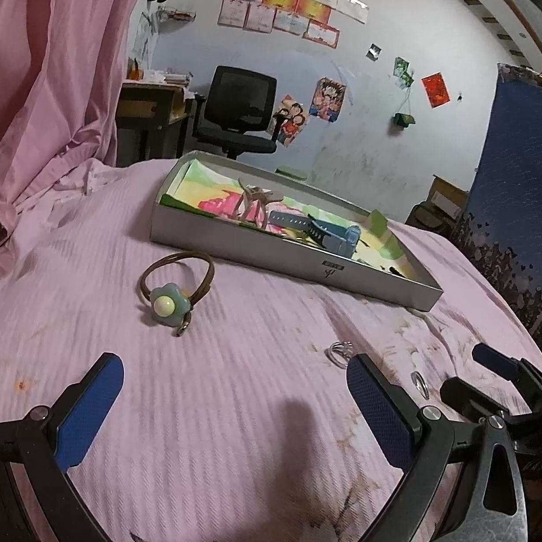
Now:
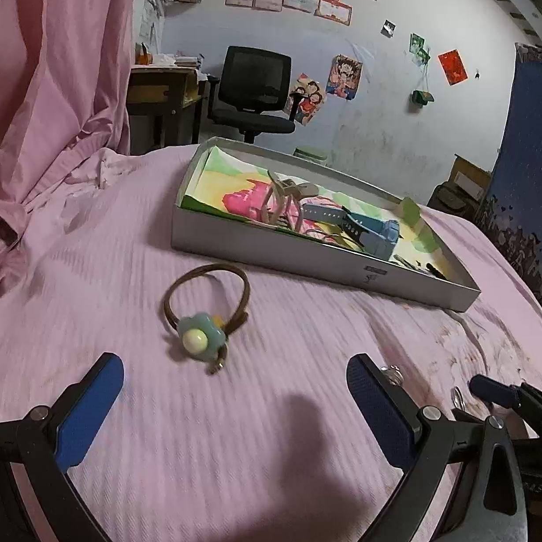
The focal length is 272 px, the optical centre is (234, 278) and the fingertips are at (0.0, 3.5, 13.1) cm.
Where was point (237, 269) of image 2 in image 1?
[205, 255]
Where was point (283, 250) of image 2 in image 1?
[247, 245]
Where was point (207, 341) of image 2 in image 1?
[174, 307]
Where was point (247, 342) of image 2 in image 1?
[210, 314]
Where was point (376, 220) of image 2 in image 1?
[340, 227]
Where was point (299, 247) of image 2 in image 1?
[262, 242]
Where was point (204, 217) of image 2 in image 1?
[179, 212]
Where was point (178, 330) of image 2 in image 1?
[151, 299]
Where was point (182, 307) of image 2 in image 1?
[155, 282]
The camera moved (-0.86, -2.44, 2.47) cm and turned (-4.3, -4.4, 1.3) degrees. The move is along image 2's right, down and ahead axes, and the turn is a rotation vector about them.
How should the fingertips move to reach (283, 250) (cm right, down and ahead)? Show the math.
Same point in image 1: (247, 245)
Lens distortion: small
With the camera's turn undone = (247, 245) rotated by (4.3, 4.4, -1.3) degrees = (267, 223)
Shift in y = 223 - 250 = -27 px
Pixels from centre = 223 - 278 = -55 px
Depth = (focal length * move down - pixels from centre * move ahead) / shift = (272 * (-2.44) - (-55) * 2.47) / (-27) = (-663.68 - (-135.85)) / (-27) = -527.83 / (-27) = 19.5 cm
Right of the camera = (x - centre x) * depth / focal length = (283 - 234) * 19.5 / 272 = 3.5 cm
Down from the camera = (y - centre y) * depth / focal length = (250 - 278) * 19.5 / 272 = -2.0 cm
Offset = (right, down, depth) - fingertips = (3.5, -2.0, 19.5) - (0.0, 3.5, 13.1) = (3.5, -5.5, 6.4) cm
Between the fingers? no
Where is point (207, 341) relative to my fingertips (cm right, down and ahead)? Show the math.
Same point in image 1: (174, 307)
Lens distortion: small
With the camera's turn undone = (174, 307) rotated by (4.3, 4.4, -1.3) degrees = (196, 287)
Shift in y = 287 - 341 = -54 px
Pixels from centre = 287 - 278 = 9 px
Depth = (focal length * move down - pixels from centre * move ahead) / shift = (272 * (-2.44) - 9 * 2.47) / (-54) = (-663.68 - 22.23) / (-54) = -685.91 / (-54) = 12.7 cm
Right of the camera = (x - centre x) * depth / focal length = (207 - 234) * 12.7 / 272 = -1.3 cm
Down from the camera = (y - centre y) * depth / focal length = (341 - 278) * 12.7 / 272 = 2.9 cm
Offset = (right, down, depth) - fingertips = (-1.3, 2.9, 12.7) - (0.0, 3.5, 13.1) = (-1.3, -0.6, -0.4) cm
Between the fingers? yes
